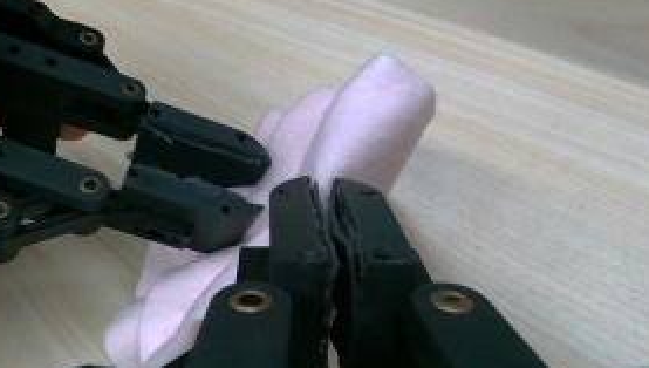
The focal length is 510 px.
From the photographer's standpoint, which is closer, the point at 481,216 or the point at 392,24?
the point at 481,216

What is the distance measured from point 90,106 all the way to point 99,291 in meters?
0.065

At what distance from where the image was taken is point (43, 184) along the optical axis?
120mm

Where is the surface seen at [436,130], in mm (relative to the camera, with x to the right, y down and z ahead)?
(38, -18, 178)

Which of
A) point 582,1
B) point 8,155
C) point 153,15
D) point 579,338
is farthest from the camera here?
point 153,15

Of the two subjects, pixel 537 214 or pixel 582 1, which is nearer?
pixel 537 214

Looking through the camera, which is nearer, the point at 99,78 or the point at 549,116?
the point at 99,78

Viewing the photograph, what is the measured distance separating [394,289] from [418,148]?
0.351ft

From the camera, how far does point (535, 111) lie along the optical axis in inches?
6.86

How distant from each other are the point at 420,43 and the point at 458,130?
4.1 centimetres

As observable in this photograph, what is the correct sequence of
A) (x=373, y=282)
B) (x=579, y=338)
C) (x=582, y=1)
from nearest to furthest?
(x=373, y=282) → (x=579, y=338) → (x=582, y=1)

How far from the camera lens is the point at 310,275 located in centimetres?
7.5

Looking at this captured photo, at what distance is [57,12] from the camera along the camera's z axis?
25.5 centimetres

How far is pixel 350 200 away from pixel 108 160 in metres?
0.144

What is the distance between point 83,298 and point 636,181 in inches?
7.15

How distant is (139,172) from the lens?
5.40 inches

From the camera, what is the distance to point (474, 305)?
0.230ft

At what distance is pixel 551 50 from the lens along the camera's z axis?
0.606ft

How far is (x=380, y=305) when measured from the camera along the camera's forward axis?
0.245ft

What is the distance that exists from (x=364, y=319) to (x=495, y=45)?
145 mm

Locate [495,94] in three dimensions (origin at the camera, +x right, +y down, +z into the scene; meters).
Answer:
(0.058, -0.030, 0.181)

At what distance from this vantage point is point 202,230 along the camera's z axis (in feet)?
0.470

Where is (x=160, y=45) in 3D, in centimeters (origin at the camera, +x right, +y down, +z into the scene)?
(-7.5, -6.3, 22.7)
